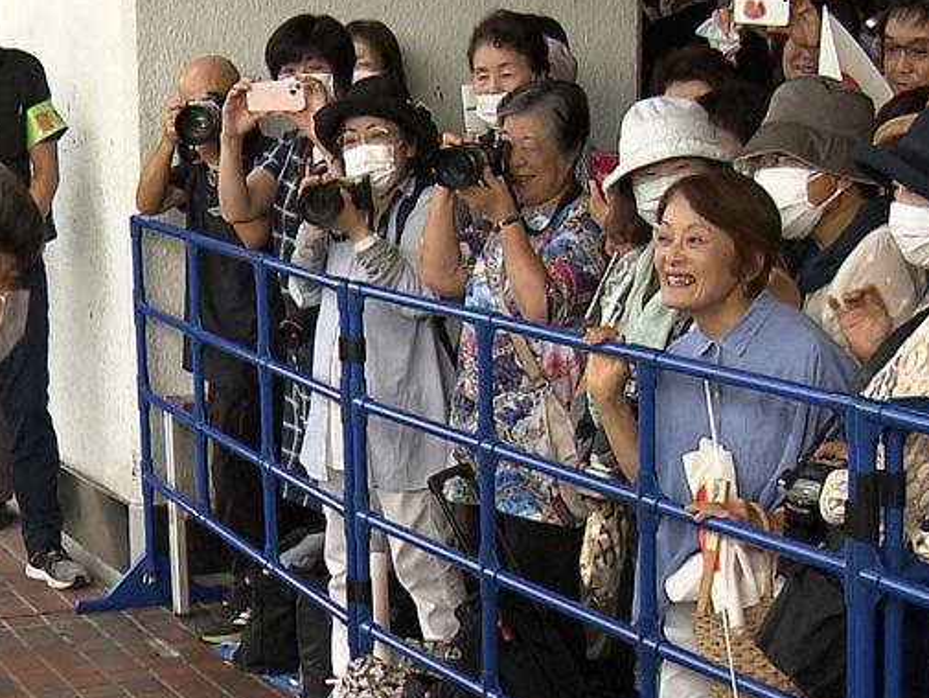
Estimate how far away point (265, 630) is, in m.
6.664
